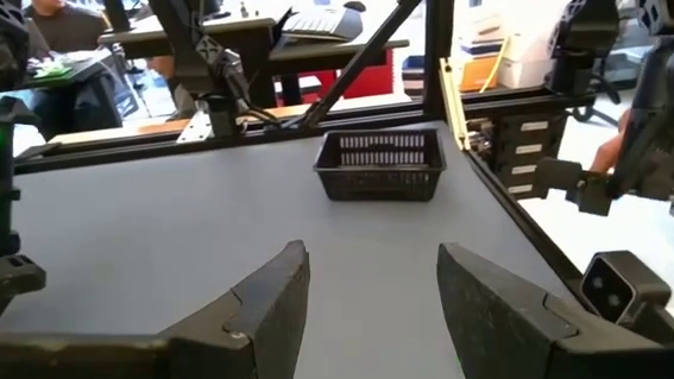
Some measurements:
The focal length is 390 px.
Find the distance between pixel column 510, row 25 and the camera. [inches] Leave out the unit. 119.1
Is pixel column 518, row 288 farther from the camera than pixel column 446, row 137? No.
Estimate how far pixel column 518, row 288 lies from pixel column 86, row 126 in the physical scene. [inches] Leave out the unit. 98.7
